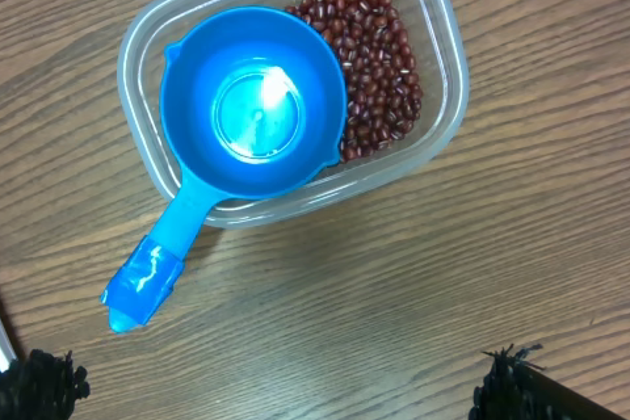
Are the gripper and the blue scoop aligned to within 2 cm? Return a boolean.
false
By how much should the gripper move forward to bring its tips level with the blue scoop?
16.0 cm
